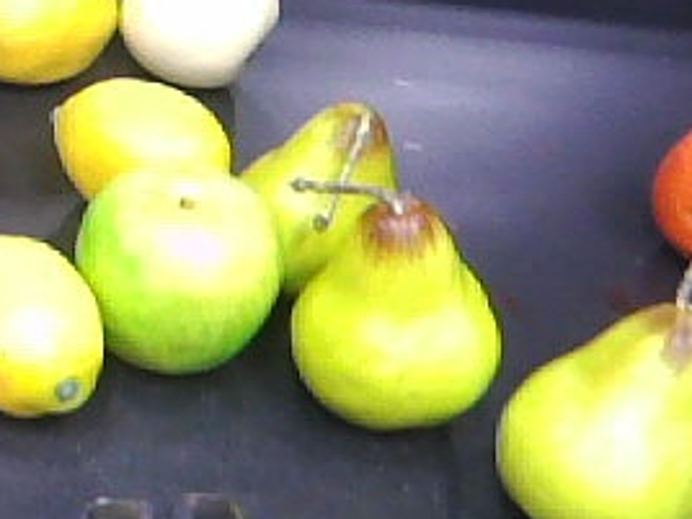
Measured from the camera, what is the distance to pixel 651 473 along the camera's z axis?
0.439 m

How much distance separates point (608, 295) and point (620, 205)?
0.092 metres

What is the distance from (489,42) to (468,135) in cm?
13.4

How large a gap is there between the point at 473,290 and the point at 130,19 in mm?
287

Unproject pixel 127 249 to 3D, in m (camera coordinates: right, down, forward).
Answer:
(-0.079, -0.004, 0.461)

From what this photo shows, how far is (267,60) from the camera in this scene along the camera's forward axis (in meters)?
0.756

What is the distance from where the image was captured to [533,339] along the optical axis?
0.576 metres

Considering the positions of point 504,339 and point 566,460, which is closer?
point 566,460

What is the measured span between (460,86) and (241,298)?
1.140 feet

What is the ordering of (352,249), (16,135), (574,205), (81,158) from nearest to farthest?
(352,249)
(81,158)
(16,135)
(574,205)

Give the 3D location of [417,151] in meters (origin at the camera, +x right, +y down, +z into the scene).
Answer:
(0.037, -0.058, 0.700)

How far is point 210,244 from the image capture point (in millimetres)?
464

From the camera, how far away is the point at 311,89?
73.9 cm

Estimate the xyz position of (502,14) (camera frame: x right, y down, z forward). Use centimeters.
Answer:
(10.2, -16.4, 88.4)

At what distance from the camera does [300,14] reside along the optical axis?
82.2 cm

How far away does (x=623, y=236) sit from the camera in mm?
669

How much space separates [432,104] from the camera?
750 mm

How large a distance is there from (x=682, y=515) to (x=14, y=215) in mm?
307

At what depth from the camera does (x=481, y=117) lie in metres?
0.751

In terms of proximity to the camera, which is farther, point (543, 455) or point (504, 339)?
point (504, 339)

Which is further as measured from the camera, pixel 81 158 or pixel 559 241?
pixel 559 241

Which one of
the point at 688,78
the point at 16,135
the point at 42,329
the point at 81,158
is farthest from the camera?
the point at 688,78

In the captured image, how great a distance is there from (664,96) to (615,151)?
0.096m
